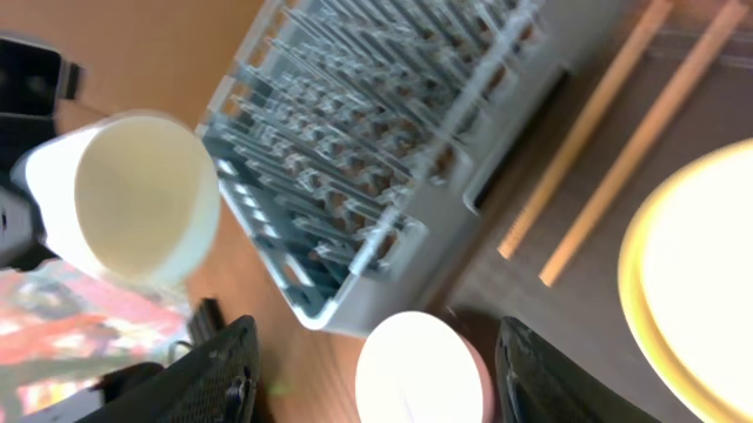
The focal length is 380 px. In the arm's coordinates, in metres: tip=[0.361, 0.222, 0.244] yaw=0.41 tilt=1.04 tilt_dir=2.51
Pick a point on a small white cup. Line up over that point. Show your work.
Small white cup: at (119, 180)
Going straight down, the gripper lands at: (603, 368)
Offset right in the image ≈ -0.104 m
Offset up in the image ≈ 0.068 m
Image right, in the arm's axes = (cos(yaw), sin(yaw)) = (cos(0.41), sin(0.41)) = (0.917, 0.399)
Image up, in the arm's axes = (-sin(yaw), cos(yaw)) = (-0.399, 0.917)
Move = offset right · image right + offset up · image up = -0.104 · (0.917, 0.399) + 0.068 · (-0.399, 0.917) = (-0.122, 0.021) m
New position = tip + move = (0.361, 0.222) + (-0.122, 0.021) = (0.239, 0.243) m
Distance to move = √((-0.122)² + 0.021²) = 0.124 m
Lined up before the move (within 0.02 m)? 0.124 ≥ 0.02, so no
